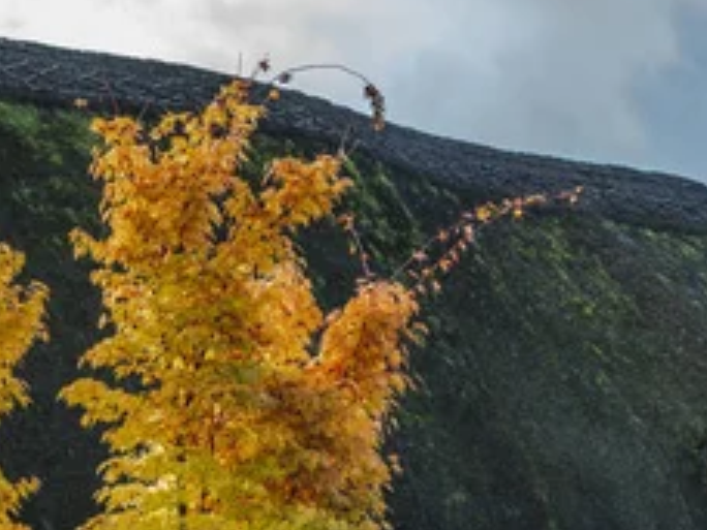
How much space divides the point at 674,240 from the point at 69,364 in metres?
9.97

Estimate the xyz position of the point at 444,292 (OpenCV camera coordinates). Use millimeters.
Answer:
(794, 245, 20031)

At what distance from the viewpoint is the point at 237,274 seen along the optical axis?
396 inches

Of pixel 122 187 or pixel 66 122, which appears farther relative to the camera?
pixel 66 122

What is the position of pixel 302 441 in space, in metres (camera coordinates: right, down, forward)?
(-0.22, 0.77, 9.90)

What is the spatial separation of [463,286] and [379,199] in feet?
4.73

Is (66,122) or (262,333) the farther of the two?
(66,122)

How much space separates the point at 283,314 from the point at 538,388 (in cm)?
940

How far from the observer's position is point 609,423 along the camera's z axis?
1972cm

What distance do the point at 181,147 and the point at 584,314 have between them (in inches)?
448

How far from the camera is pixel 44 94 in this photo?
19.5 metres

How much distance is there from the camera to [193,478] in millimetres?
9880

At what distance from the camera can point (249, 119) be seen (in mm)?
10523

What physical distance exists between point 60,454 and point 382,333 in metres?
5.32

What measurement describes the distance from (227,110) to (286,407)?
1.57 meters

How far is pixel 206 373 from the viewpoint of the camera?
9917mm

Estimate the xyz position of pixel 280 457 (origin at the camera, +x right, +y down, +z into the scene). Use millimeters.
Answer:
(-315, 835, 9886)

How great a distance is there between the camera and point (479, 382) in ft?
62.7

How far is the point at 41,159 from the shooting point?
18.4 metres

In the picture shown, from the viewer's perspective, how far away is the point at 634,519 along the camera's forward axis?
62.1ft
